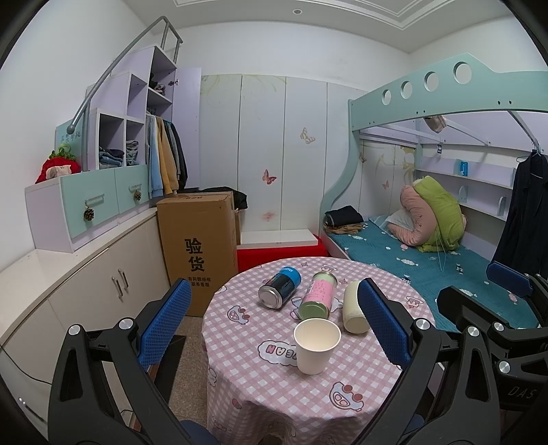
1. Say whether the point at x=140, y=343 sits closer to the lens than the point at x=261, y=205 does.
Yes.
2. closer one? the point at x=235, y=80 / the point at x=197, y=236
The point at x=197, y=236.
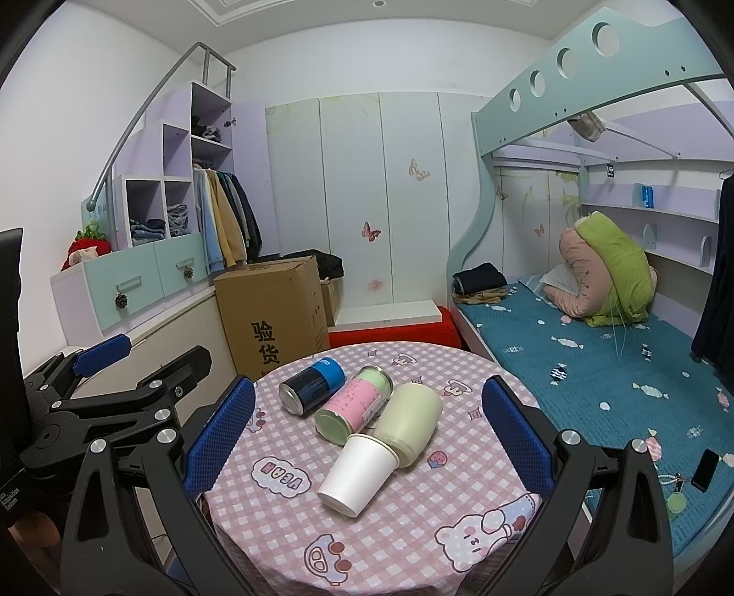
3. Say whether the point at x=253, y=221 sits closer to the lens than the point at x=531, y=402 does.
No.
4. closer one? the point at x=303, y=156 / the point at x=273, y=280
The point at x=273, y=280.
